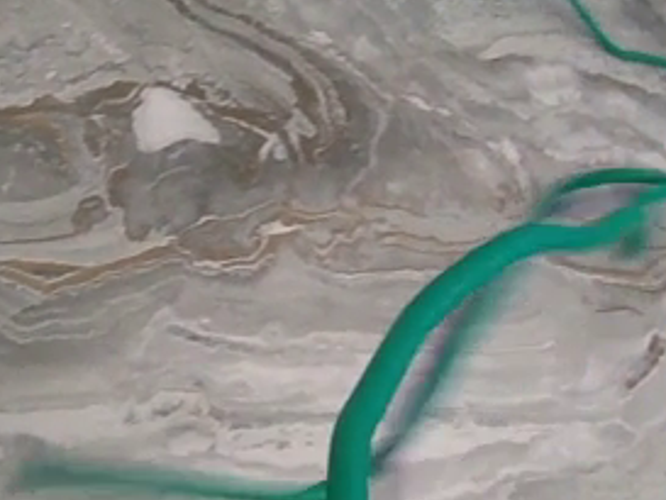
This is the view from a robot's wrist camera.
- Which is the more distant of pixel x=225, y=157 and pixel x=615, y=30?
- Pixel x=615, y=30 is further away.
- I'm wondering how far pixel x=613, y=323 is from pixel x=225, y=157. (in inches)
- The distance is about 4.7 inches.
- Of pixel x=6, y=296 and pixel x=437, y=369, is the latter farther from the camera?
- Yes
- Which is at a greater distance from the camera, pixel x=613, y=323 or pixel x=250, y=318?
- Pixel x=613, y=323 is the more distant one.
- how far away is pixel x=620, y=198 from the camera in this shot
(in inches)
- I'd say 11.7 inches.
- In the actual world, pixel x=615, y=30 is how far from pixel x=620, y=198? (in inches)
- Looks like 2.8 inches.
